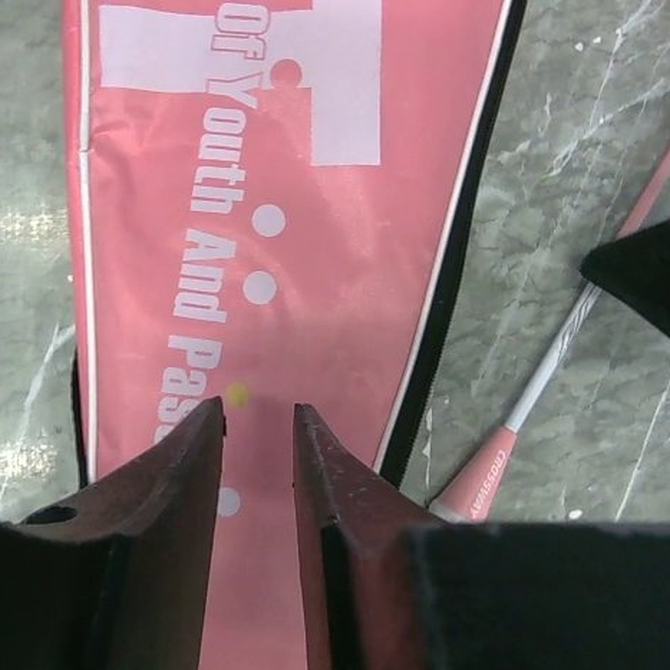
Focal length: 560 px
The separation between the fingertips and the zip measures 3.5 inches.
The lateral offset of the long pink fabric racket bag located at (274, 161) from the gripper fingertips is 0.1 inches right.
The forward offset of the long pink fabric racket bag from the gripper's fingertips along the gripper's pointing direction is 3.8 inches.
